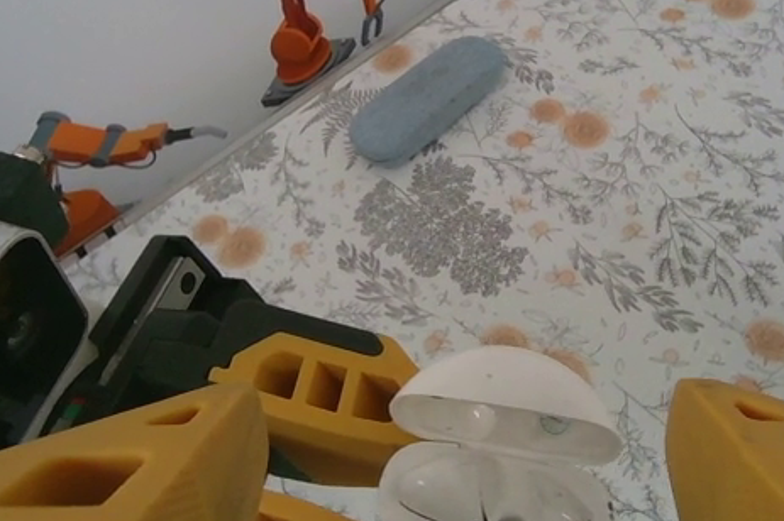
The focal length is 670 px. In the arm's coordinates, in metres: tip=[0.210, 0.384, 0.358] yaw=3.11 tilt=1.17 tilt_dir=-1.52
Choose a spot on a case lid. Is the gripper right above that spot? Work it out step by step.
Case lid: at (512, 401)
Where the gripper would land: (512, 504)
Error right in the picture: about 0.002 m
Error up in the picture: about 0.016 m
Picture right, in the arm's axes = (cos(yaw), sin(yaw)) = (cos(3.11), sin(3.11)) = (-1.000, 0.032)
Picture up, in the arm's axes = (-sin(yaw), cos(yaw)) = (-0.032, -1.000)
Move = error right * picture right + error up * picture up = 0.002 * (-1.000, 0.032) + 0.016 * (-0.032, -1.000) = (-0.003, -0.016) m
New position = tip + move = (0.210, 0.384) + (-0.003, -0.016) = (0.207, 0.368) m
Distance to move = sqrt((-0.003)^2 + (-0.016)^2) = 0.016 m
Lined up (within 0.02 m)? 0.016 < 0.02, so yes
